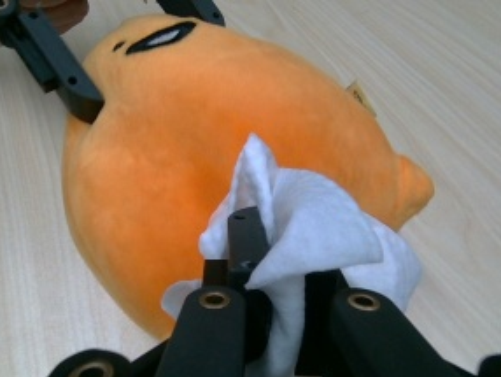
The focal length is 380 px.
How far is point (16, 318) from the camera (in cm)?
17.4
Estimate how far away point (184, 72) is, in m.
0.132
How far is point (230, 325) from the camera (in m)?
0.062
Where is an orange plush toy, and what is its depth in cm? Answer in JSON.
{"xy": [200, 85], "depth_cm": 13.0}
